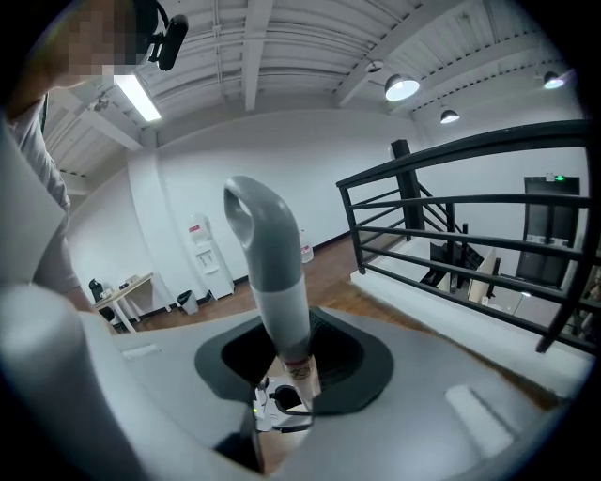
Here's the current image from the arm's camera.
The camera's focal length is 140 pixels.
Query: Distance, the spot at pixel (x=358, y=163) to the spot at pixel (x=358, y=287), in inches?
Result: 100 inches
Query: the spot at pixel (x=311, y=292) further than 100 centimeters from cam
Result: Yes
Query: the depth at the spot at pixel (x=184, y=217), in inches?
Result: 73 inches
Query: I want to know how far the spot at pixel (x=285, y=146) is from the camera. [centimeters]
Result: 218 centimeters
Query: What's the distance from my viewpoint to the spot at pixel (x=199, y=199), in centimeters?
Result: 190 centimeters
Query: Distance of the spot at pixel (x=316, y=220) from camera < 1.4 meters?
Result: No
